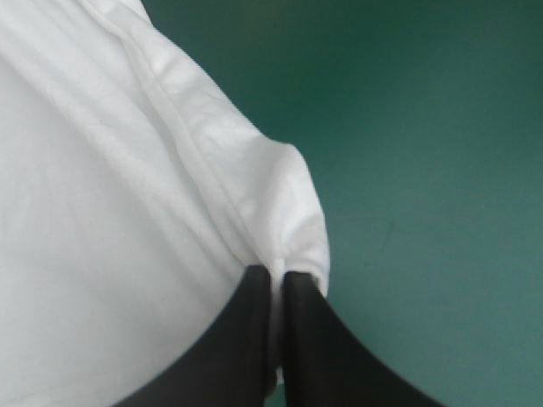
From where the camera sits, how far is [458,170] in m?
0.242

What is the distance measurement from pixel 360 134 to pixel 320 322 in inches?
6.91

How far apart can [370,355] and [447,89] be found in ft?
0.695

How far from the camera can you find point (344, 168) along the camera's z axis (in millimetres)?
245

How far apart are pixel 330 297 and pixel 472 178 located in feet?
0.334

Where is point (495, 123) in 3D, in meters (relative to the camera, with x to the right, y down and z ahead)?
(0.126, -0.045, 0.245)

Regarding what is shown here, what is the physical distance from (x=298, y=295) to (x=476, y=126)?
193 mm

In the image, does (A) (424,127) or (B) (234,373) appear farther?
(A) (424,127)

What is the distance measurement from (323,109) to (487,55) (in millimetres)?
101

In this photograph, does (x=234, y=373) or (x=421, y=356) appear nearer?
(x=234, y=373)

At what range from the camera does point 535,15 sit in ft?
0.832

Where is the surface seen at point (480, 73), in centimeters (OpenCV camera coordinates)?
(12.0, -7.5, 25.0)

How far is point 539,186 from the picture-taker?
23.8cm

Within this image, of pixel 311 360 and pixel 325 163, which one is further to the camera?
pixel 325 163

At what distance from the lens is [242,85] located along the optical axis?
25.6 cm

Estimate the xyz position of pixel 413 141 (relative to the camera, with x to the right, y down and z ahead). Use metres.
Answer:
(0.080, -0.036, 0.246)

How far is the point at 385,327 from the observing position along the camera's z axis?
23.2cm

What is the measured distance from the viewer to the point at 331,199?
0.796 ft

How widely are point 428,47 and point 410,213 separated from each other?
100 mm

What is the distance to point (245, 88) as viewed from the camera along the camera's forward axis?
255 mm

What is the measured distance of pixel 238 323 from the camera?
88mm
